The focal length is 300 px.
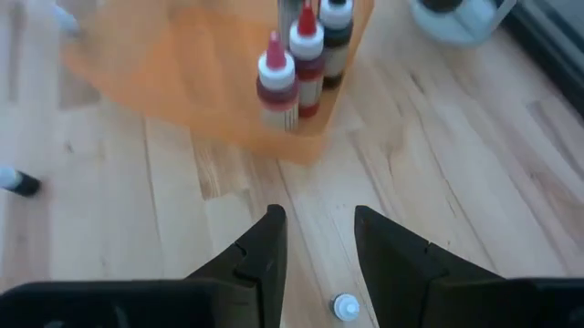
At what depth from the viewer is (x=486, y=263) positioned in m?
0.251

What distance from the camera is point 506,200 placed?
274mm

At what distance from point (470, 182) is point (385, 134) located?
9.2cm

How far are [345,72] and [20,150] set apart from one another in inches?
13.77

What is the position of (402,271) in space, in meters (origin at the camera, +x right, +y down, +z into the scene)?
(0.026, 0.025, 0.069)

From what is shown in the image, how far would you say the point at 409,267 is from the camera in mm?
66

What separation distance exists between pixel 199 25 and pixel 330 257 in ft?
1.041

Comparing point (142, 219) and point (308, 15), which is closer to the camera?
point (308, 15)

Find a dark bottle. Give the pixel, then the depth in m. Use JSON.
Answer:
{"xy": [16, 182], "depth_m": 0.257}

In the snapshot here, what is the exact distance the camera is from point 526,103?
0.320 meters

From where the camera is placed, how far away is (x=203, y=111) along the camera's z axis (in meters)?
0.254

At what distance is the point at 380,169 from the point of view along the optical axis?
288 mm

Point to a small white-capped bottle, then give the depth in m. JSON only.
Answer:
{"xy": [345, 308], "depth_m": 0.216}

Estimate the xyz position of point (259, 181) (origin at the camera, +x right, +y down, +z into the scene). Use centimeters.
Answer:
(-3.2, 1.5, 28.3)

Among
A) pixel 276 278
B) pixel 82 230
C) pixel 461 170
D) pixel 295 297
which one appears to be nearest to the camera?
pixel 276 278

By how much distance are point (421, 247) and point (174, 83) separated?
32.6 centimetres

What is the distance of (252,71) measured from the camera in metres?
0.337

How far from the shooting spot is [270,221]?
3.58 inches

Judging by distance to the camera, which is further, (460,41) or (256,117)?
(460,41)
